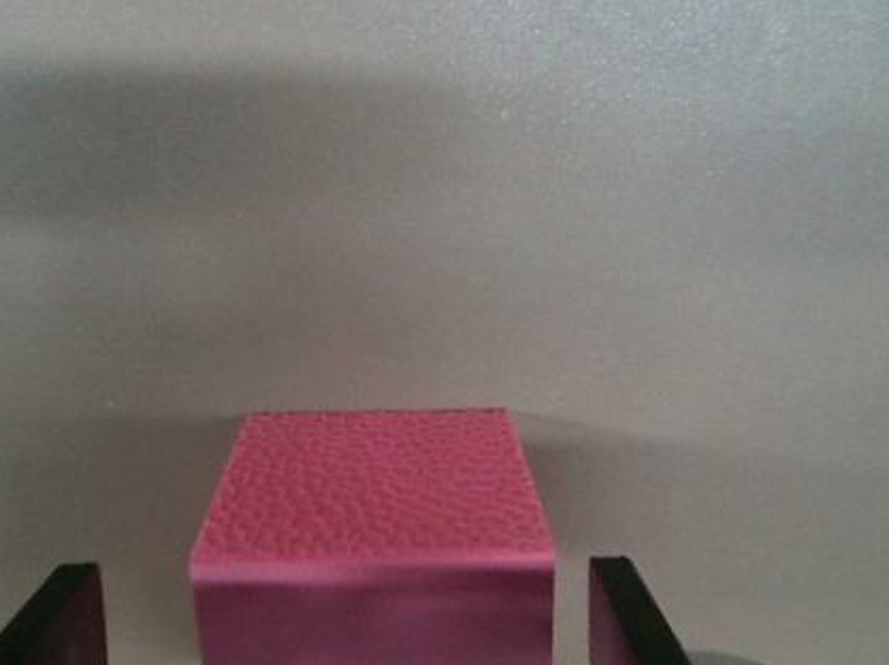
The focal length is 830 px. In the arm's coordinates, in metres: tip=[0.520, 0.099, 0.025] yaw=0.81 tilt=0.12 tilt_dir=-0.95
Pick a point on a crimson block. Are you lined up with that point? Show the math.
Crimson block: at (372, 561)
Spot straight below the gripper: (349, 572)
Gap right in the picture ≈ 0.006 m
Gap up in the picture ≈ 0.020 m
Picture right, in the arm's axes = (cos(yaw), sin(yaw)) = (cos(0.81), sin(0.81)) = (0.689, 0.724)
Picture up, in the arm's axes = (-sin(yaw), cos(yaw)) = (-0.724, 0.689)
Move = gap right × picture right + gap up × picture up = 0.006 × (0.689, 0.724) + 0.020 × (-0.724, 0.689) = (-0.010, 0.018) m
New position = tip + move = (0.520, 0.099) + (-0.010, 0.018) = (0.510, 0.117) m
Length of the move = √((-0.010)² + 0.018²) = 0.021 m
Lined up (within 0.02 m)? 0.021 ≥ 0.02, so no
